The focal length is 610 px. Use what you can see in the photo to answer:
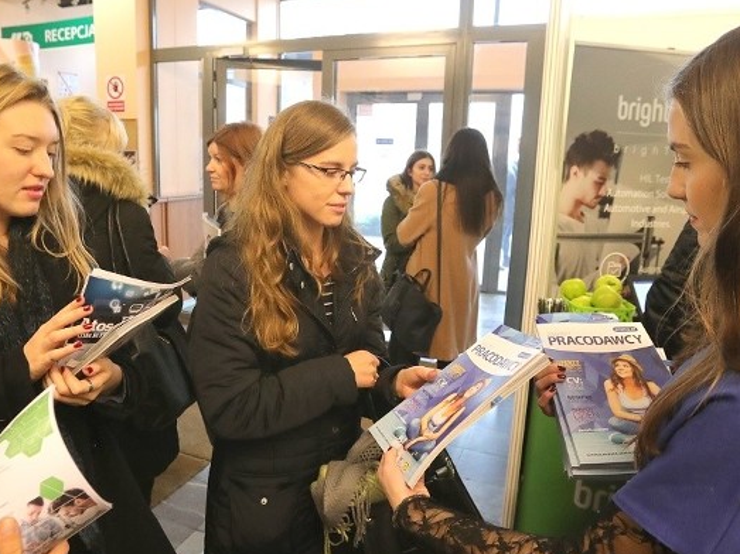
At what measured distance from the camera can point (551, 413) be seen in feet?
4.75

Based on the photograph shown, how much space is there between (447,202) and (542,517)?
1962 mm

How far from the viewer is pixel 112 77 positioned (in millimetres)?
5973

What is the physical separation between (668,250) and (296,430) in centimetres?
164

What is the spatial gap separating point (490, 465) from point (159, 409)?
2.37 metres

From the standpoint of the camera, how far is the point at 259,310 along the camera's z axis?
1.37 metres

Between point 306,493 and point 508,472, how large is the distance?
115cm

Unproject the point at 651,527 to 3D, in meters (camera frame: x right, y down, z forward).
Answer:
(0.35, 0.32, 0.79)

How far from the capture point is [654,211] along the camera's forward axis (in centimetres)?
229

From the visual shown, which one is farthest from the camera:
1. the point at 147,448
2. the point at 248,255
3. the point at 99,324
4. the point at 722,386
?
the point at 147,448

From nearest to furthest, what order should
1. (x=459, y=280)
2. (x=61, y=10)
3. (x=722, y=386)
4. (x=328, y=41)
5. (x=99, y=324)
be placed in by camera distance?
(x=722, y=386) → (x=99, y=324) → (x=459, y=280) → (x=328, y=41) → (x=61, y=10)

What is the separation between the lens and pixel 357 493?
1.29 meters

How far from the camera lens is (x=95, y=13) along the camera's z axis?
19.4 ft

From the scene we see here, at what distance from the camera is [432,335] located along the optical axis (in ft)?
11.2

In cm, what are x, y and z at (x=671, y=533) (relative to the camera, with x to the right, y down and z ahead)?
(37, 32, 78)

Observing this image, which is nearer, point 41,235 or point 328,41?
point 41,235

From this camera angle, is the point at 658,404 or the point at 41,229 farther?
the point at 41,229

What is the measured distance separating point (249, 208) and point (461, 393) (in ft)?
2.27

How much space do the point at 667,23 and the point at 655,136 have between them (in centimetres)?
36

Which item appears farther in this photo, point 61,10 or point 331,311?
point 61,10

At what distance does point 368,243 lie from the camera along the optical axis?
1.71 m

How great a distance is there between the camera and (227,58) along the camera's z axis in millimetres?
5744

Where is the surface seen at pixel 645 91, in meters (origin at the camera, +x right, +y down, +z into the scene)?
(0.93, -0.63, 2.15)
